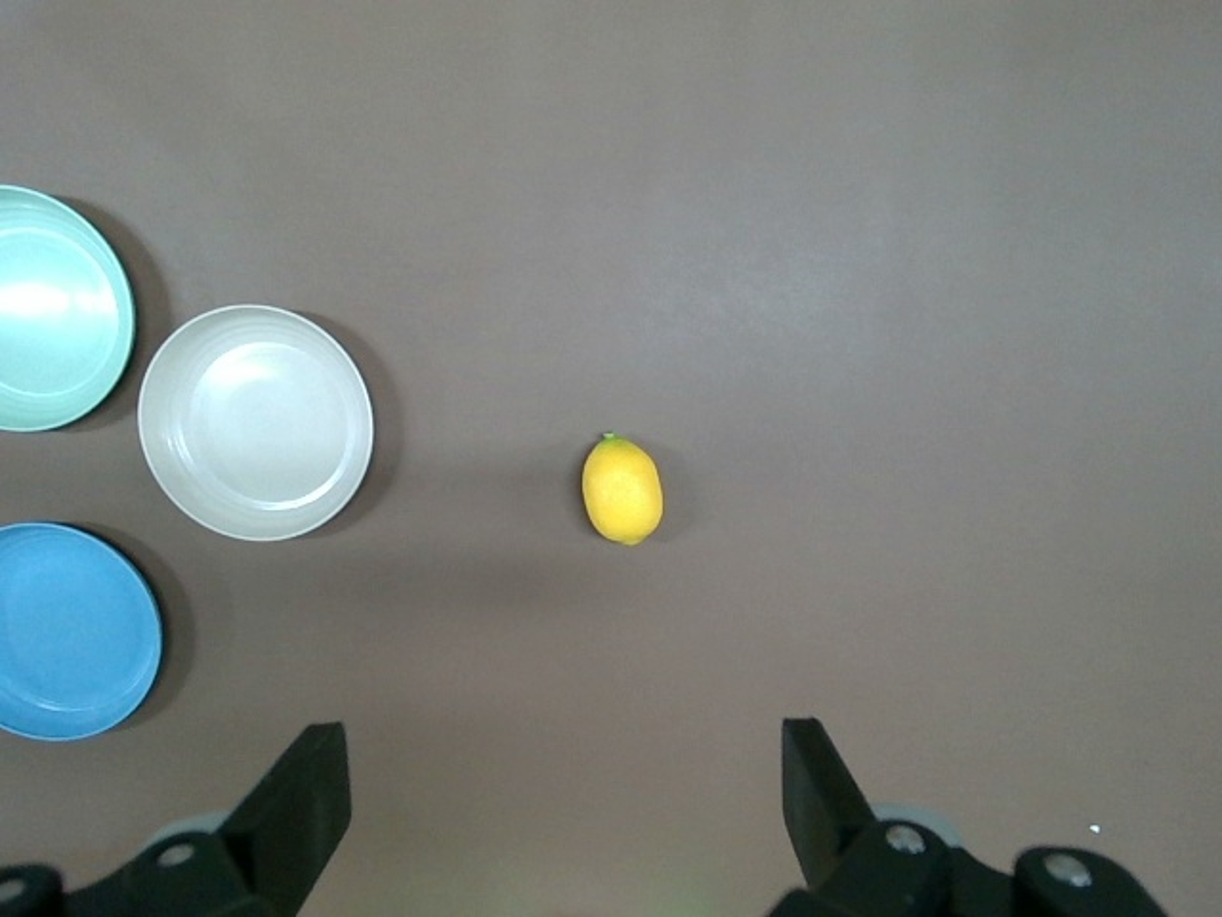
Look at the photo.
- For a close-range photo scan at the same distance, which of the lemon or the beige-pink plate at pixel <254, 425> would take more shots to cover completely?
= the beige-pink plate
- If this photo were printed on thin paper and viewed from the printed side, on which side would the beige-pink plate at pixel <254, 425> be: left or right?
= left
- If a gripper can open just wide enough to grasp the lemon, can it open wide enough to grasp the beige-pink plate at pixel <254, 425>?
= no
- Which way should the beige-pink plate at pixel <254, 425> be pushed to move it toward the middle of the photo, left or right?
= right
